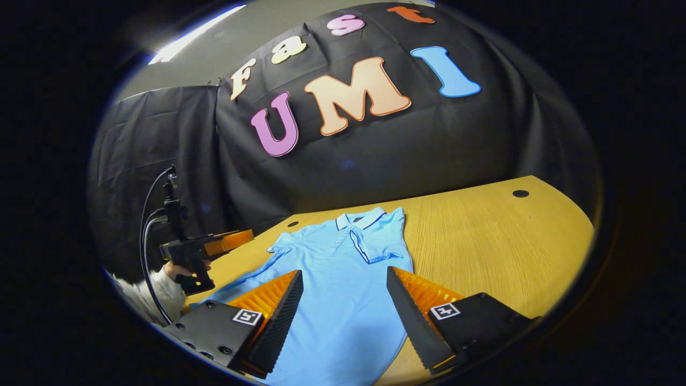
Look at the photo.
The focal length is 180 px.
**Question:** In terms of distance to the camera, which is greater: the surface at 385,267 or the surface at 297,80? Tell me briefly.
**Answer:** That would be the surface at 297,80.

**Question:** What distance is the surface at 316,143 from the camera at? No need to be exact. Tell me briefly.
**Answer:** The surface at 316,143 sits about 0.66 metres away.

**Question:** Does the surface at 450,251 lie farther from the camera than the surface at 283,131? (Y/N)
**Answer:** N

